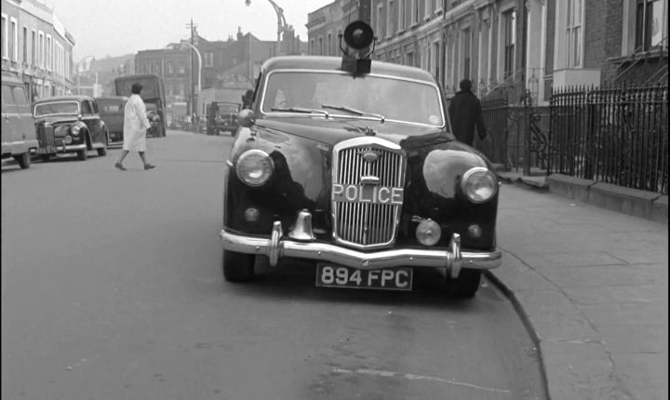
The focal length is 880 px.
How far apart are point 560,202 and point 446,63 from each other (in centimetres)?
2183

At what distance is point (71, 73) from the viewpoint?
95.7 inches

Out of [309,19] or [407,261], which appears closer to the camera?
[407,261]

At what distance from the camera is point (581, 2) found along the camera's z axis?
18.9m

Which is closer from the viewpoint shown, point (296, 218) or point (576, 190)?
point (296, 218)

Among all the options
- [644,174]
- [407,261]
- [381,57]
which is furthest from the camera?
[381,57]

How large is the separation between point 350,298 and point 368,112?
1.71 metres

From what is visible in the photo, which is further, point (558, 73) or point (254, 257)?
point (558, 73)

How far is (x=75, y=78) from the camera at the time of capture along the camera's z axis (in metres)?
2.69

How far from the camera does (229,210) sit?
6.09m

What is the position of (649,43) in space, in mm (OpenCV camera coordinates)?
(5678, -2827, 15906)

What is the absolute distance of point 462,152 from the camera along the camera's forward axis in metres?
6.19

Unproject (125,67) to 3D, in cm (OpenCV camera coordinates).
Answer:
(-59, -37, 248)

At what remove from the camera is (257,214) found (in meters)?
6.00

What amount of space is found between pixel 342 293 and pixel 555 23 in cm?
1536

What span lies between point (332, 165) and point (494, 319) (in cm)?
152

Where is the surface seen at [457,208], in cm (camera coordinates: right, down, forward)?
(83, 6, 601)

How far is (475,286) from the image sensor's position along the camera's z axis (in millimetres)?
6398

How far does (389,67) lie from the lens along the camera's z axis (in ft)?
25.5

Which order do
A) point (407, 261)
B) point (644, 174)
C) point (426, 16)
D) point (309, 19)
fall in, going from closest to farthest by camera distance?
point (407, 261)
point (644, 174)
point (426, 16)
point (309, 19)

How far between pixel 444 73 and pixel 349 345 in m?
29.6

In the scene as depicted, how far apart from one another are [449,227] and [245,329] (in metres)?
1.62

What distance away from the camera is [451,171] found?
19.8 ft
